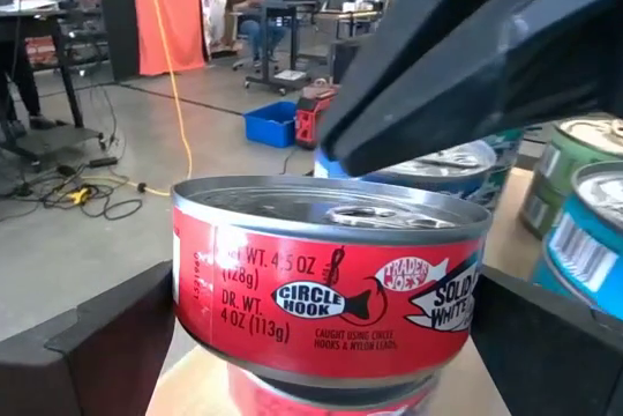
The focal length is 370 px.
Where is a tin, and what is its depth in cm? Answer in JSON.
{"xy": [325, 275], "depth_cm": 7.2}
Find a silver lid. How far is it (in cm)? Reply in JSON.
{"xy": [621, 138], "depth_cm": 20.4}
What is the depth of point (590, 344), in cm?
6.4
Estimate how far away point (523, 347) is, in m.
0.08
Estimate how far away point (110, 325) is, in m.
0.07
